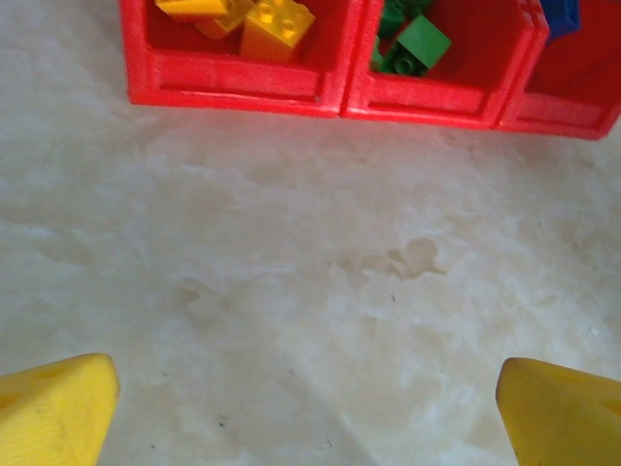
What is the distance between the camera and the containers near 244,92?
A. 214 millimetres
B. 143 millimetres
A. 214 millimetres
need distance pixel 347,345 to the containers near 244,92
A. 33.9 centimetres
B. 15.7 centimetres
B. 15.7 centimetres
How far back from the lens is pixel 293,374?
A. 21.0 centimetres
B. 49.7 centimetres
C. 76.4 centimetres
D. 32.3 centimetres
A. 21.0 centimetres
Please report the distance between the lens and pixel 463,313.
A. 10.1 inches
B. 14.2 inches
A. 10.1 inches
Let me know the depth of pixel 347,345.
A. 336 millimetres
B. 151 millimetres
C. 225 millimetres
C. 225 millimetres
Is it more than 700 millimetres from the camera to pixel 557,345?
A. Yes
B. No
B. No
